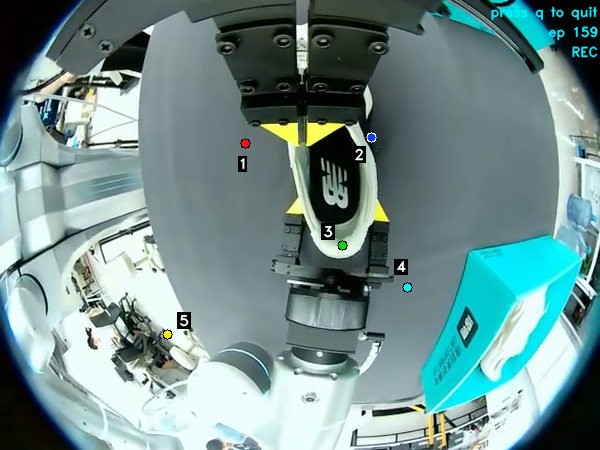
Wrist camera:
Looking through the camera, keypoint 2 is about 23.2cm away.
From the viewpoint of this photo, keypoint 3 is 17.7cm away.
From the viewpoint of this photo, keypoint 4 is 27.8cm away.
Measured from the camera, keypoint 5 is 218.6cm away.
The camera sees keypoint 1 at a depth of 27.6cm.
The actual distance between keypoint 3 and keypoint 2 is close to 15.2cm.
